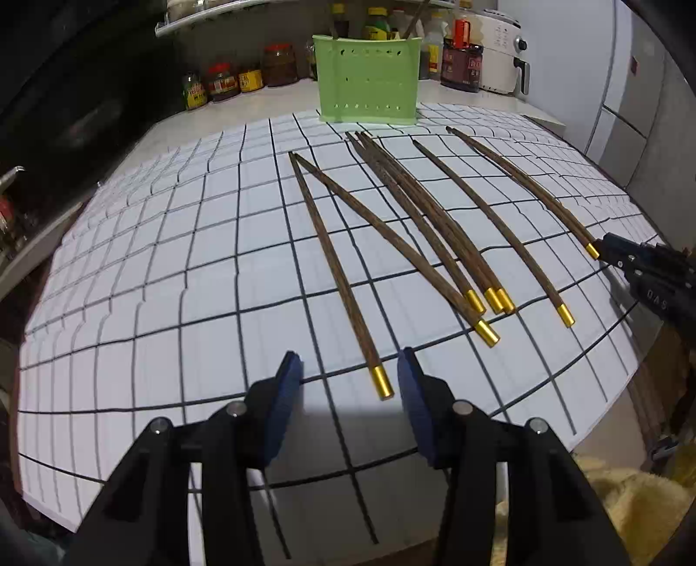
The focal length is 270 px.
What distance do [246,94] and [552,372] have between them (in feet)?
2.729

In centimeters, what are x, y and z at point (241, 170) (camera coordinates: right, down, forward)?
(-11.4, -13.2, 24.9)

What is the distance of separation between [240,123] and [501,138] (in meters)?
0.429

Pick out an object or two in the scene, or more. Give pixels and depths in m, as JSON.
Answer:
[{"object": "tabletop", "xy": [131, 305], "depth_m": 0.151}, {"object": "green utensil holder", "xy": [369, 81], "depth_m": 0.270}, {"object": "single", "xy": [499, 224], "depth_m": 0.186}, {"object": "checked cloth", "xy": [174, 240], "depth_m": 0.190}]

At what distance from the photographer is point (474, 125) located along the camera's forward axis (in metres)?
0.326

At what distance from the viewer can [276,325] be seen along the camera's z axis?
0.469ft

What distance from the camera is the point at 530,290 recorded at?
0.492 ft

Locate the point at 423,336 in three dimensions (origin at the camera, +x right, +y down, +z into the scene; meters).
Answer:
(0.040, 0.023, 0.137)

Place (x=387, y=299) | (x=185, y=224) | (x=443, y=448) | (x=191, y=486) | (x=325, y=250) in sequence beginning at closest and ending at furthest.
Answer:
(x=443, y=448), (x=191, y=486), (x=387, y=299), (x=325, y=250), (x=185, y=224)

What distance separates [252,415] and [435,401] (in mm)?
60

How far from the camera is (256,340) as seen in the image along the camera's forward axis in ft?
0.453

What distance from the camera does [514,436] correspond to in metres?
0.065

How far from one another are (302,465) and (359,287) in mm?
101

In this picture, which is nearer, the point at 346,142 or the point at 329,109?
the point at 346,142

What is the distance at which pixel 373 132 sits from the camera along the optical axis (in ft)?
0.967

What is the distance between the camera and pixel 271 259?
17.1cm

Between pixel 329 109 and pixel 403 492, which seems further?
pixel 329 109

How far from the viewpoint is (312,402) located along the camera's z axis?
11.9cm
